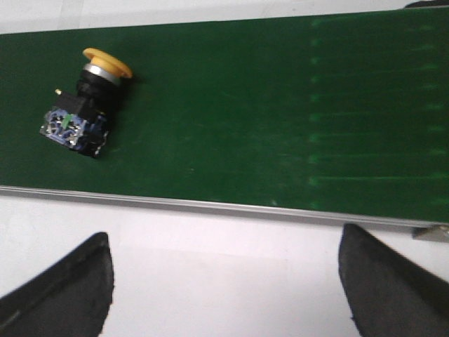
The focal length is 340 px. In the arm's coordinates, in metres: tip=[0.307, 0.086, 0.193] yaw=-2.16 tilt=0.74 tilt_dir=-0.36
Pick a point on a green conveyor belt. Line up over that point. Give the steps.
Green conveyor belt: at (307, 112)
Where the gripper would land: (277, 274)
Error right in the picture ≈ 0.035 m
Error up in the picture ≈ 0.105 m
Picture right, in the arm's axes = (cos(yaw), sin(yaw)) = (cos(-2.16), sin(-2.16)) = (-0.556, -0.831)
Picture up, in the arm's axes = (-sin(yaw), cos(yaw)) = (0.831, -0.556)
Move = error right × picture right + error up × picture up = 0.035 × (-0.556, -0.831) + 0.105 × (0.831, -0.556) = (0.068, -0.087) m
Goal = tip + move = (0.307, 0.086) + (0.068, -0.087) = (0.375, -0.001) m
Length of the move = √(0.068² + (-0.087)²) = 0.110 m
Lined up before moving (within 0.02 m)? 0.110 ≥ 0.02, so no
